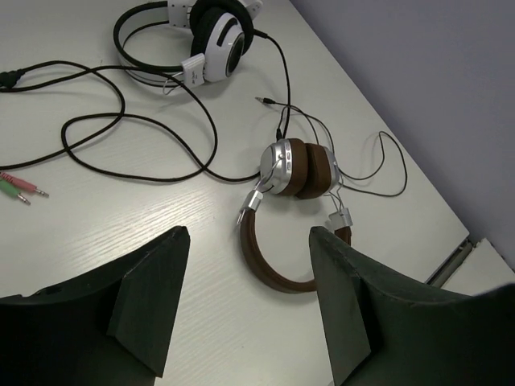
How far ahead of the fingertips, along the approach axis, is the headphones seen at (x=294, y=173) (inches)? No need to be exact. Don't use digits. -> eight inches
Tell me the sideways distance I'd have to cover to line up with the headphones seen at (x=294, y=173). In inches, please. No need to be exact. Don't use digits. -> right by two inches
